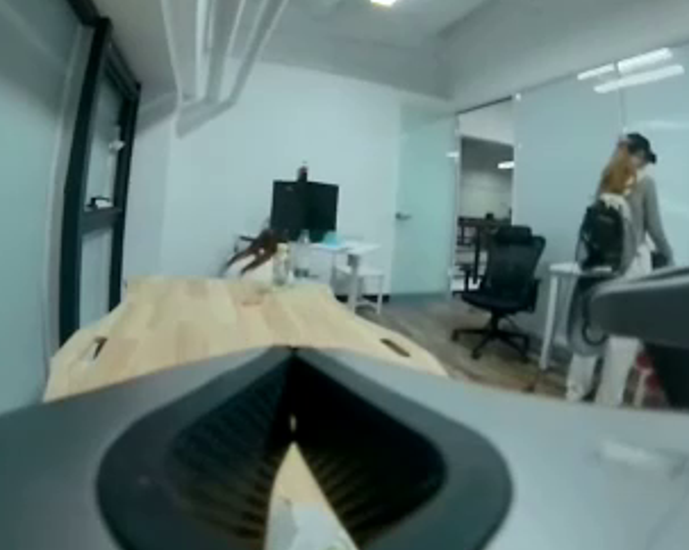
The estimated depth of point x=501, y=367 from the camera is 2.65 metres.
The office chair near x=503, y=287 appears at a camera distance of 3.06 metres.
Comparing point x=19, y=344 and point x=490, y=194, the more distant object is point x=490, y=194.
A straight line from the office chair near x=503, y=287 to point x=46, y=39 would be 3.48 metres long.
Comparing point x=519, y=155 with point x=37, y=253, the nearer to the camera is point x=37, y=253.
